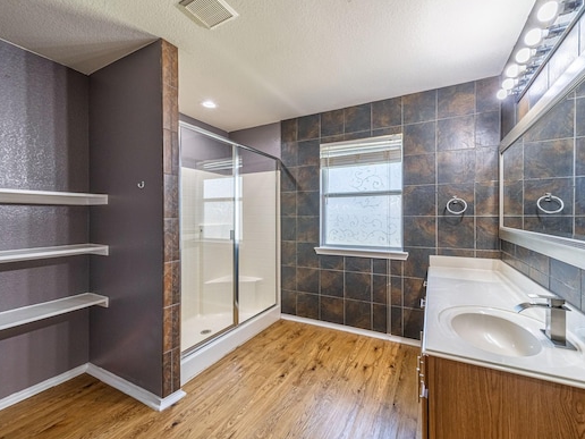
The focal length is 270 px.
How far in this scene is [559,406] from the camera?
2.64 ft

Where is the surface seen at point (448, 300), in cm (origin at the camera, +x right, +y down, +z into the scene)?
(90, 47, 155)

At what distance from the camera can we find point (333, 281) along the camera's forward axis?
2.95m

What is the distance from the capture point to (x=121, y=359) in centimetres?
193

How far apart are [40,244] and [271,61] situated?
213 centimetres

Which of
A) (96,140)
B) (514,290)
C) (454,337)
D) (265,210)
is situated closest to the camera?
(454,337)

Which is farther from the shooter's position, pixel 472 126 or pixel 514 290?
pixel 472 126

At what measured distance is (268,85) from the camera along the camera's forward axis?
2.37 meters

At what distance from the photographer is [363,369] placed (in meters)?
2.18

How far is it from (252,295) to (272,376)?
1.13m

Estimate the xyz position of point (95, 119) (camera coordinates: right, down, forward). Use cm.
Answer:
(-154, -78, 210)

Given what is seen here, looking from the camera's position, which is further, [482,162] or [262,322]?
[262,322]

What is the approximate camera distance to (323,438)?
1524 millimetres

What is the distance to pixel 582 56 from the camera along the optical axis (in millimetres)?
1050

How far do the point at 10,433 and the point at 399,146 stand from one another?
348 cm

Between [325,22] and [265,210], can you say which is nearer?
[325,22]

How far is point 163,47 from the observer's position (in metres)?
1.75

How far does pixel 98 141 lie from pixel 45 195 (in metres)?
0.57

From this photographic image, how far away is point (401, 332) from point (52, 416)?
108 inches

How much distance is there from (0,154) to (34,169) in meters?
0.18

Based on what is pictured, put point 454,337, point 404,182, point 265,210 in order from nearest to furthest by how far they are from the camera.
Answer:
point 454,337 < point 404,182 < point 265,210

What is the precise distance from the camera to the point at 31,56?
186 cm

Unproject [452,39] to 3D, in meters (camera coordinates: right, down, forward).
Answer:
(1.05, -1.18, 1.75)
